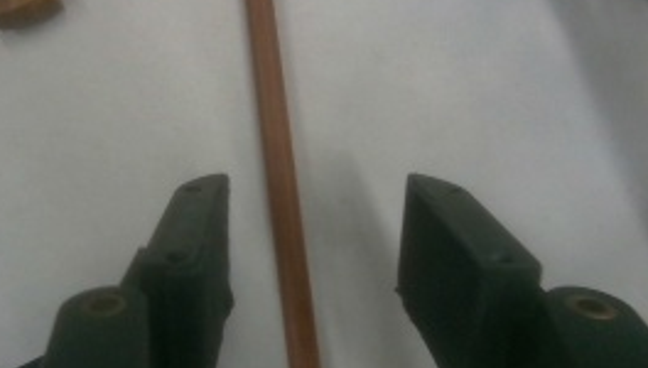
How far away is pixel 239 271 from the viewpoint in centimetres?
12.6

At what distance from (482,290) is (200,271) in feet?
0.119

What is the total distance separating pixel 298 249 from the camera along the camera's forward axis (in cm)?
12.7

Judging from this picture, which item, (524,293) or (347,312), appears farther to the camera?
(347,312)

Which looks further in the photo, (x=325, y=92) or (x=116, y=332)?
(x=325, y=92)

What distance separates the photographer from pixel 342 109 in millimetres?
128

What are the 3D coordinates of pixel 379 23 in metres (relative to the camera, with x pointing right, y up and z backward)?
(0.013, 0.038, -0.129)

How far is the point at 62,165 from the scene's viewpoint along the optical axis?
0.401ft

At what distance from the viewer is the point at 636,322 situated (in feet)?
0.216

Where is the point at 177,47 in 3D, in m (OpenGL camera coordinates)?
(-0.035, 0.033, -0.125)

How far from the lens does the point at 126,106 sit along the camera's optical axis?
124mm

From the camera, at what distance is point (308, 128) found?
0.127 m

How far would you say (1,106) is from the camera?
0.121 meters

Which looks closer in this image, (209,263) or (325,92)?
(209,263)

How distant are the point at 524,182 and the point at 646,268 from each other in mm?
35

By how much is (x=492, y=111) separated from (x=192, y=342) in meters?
0.091

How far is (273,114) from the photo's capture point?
0.126 m

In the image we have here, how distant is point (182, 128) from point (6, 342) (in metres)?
0.067

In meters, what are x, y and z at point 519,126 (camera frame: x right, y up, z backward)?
(0.046, 0.014, -0.132)

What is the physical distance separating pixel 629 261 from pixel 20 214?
146 millimetres

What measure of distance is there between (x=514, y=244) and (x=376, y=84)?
0.212ft
